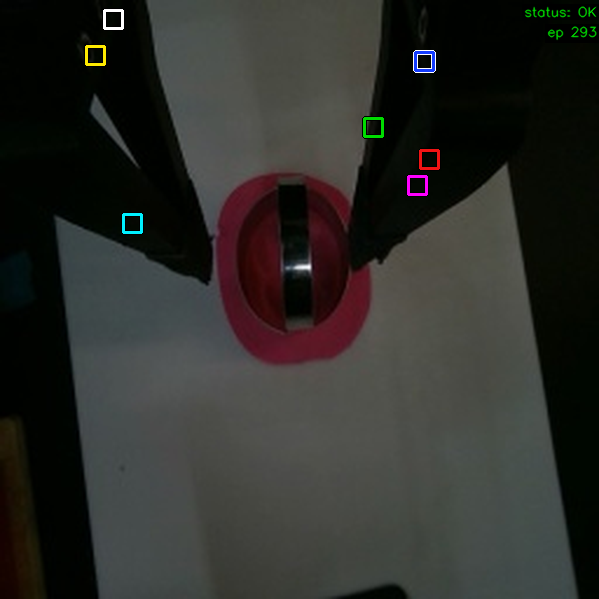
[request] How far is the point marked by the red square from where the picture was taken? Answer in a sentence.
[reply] It's about 7.7 centimeters away.
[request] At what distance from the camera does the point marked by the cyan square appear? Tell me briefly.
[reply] Depth: 9.4 centimeters.
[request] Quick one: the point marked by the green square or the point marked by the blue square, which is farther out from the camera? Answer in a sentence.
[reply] The point marked by the green square lies farther out.
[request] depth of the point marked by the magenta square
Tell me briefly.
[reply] Roughly 8.6 centimeters.
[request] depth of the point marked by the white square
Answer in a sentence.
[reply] I'd say 8.6 centimeters.
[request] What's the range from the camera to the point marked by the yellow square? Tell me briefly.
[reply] 7.7 centimeters or so.
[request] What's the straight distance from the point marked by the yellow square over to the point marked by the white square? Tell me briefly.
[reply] Around 1.4 centimeters.
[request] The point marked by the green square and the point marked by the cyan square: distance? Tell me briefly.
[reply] Best guess: 7.3 centimeters.
